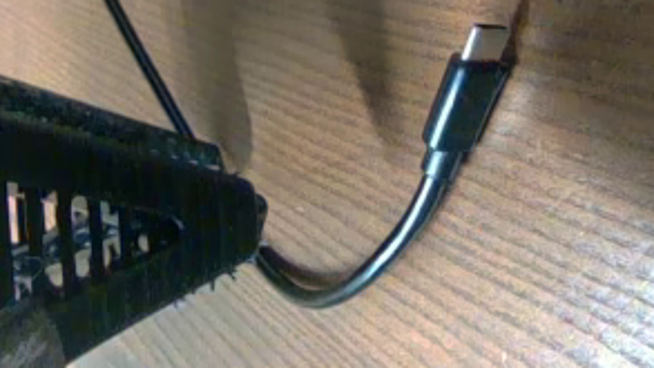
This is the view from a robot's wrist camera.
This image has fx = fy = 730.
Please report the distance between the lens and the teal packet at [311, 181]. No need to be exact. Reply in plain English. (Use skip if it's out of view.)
skip
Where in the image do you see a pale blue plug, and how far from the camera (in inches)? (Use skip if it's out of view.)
skip
is there a plug here
(yes/no)
Yes.
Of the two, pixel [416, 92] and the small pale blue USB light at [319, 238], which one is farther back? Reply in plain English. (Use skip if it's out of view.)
skip
